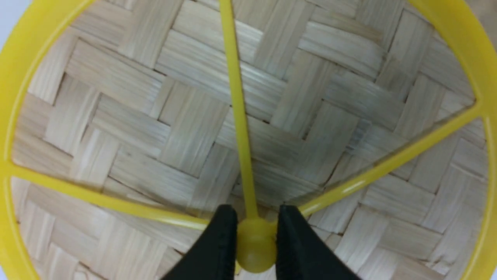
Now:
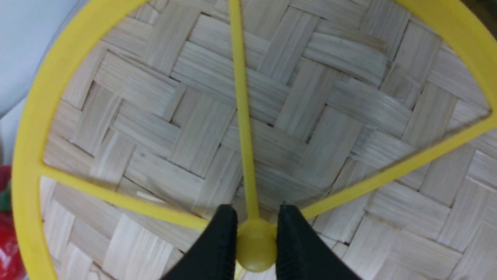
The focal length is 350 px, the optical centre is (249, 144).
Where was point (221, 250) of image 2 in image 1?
on the gripper
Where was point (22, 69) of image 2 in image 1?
out of view
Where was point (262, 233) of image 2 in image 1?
moved
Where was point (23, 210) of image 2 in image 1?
out of view
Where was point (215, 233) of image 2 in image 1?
on the gripper
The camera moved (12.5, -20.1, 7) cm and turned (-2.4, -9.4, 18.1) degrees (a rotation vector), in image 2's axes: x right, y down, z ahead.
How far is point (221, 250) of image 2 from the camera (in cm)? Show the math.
Same point in image 1: it moves with the camera, so can't triangulate
Depth by eye ≈ 8.6 cm
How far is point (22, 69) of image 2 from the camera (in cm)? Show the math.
Same point in image 1: out of view, so can't triangulate
Depth by eye ≈ 21.5 cm
